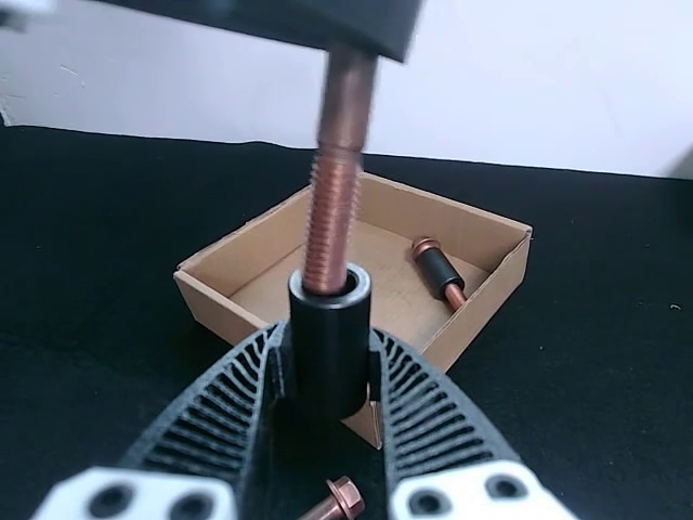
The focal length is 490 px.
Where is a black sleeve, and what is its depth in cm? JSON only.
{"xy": [327, 309], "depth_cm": 10.5}
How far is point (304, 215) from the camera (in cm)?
39.8
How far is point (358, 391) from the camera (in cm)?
12.4
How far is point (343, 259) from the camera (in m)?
0.106
